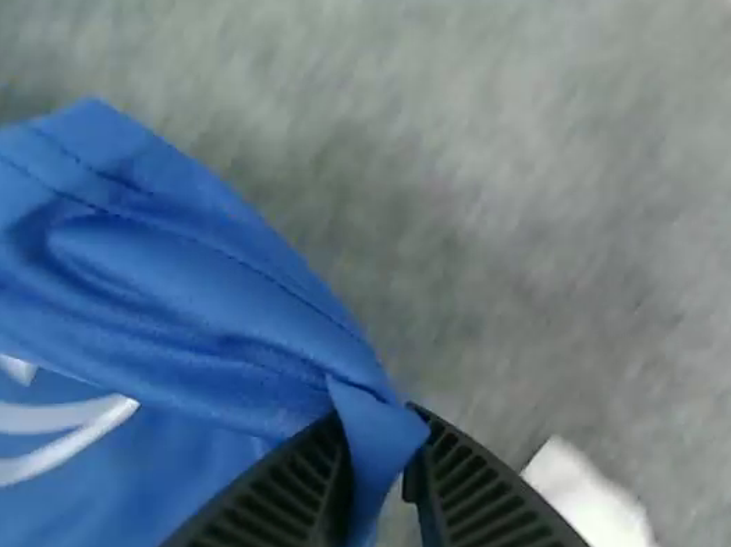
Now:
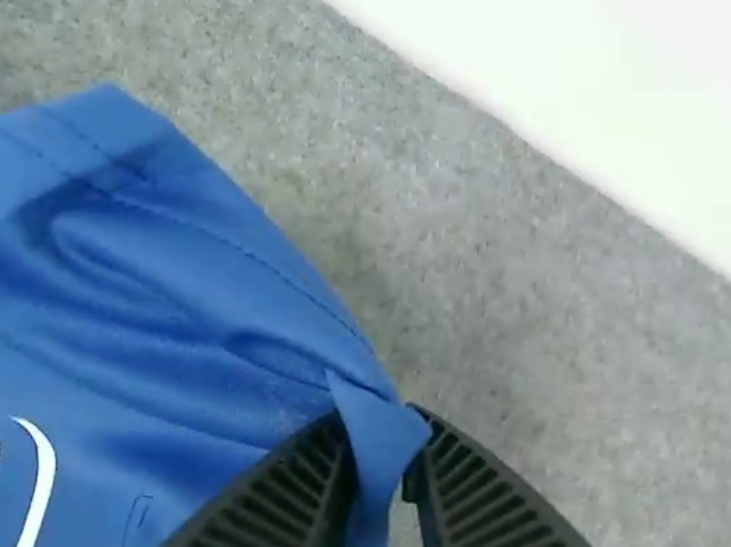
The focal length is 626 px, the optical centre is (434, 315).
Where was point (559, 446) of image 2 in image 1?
[696, 338]
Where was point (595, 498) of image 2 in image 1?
[727, 399]
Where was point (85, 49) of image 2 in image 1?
out of view
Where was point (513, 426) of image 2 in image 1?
[647, 312]
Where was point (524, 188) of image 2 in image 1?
[708, 25]
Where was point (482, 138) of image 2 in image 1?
out of view
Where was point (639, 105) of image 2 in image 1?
out of view
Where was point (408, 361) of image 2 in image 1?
[540, 229]
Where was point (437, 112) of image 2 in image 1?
out of view
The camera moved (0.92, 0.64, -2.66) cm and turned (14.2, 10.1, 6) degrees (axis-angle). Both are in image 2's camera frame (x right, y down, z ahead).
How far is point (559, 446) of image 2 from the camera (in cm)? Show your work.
In image 1: (696, 338)
Lens distortion: small
Corrected for the turn = (696, 338) rotated by (-14.2, -10.1, -6) degrees = (589, 470)
Shift in x = 589 - 559 = 30 px
Pixels from centre = 589 - 434 = 155 px
Depth = (focal length * move right - pixels from centre * move ahead) / shift = (626 * 0.92 - 155 * (-2.66)) / 30 = (575.92 - (-412.3)) / 30 = 988.22 / 30 = 32.9 cm
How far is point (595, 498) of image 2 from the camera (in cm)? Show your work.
In image 1: (727, 399)
Lens distortion: small
Corrected for the turn = (727, 399) rotated by (-14.2, -10.1, -6) degrees = (629, 528)
Shift in x = 629 - 595 = 34 px
Pixels from centre = 629 - 434 = 195 px
Depth = (focal length * move right - pixels from centre * move ahead) / shift = (626 * 0.92 - 195 * (-2.66)) / 34 = (575.92 - (-518.7)) / 34 = 1094.62 / 34 = 32.2 cm
